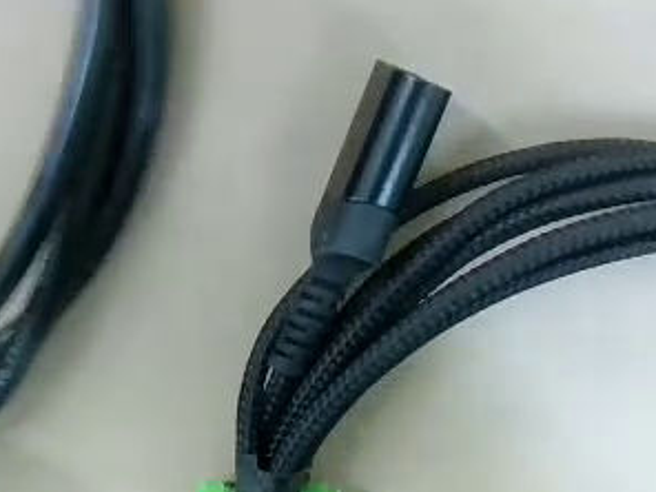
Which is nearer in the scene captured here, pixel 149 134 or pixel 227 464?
pixel 149 134

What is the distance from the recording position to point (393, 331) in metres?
0.133

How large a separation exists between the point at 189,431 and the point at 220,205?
48 millimetres

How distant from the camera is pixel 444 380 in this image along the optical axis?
0.508 feet

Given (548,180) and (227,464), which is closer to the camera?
(548,180)

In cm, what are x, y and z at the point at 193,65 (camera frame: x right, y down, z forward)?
(-2.4, -3.2, 14.0)

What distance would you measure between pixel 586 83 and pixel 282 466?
87 mm

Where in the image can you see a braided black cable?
(630, 196)

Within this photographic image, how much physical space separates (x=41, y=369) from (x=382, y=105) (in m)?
0.088

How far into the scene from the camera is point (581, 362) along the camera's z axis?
0.503 ft

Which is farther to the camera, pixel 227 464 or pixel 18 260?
pixel 227 464

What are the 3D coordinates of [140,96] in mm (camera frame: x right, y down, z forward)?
(-32, -26, 133)

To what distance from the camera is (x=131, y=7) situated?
0.425 ft

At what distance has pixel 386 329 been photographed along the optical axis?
0.442ft

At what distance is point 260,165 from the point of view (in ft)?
0.474

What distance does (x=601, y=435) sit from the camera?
15.8 cm

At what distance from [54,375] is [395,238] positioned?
75 millimetres

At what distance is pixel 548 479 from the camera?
16.0 centimetres
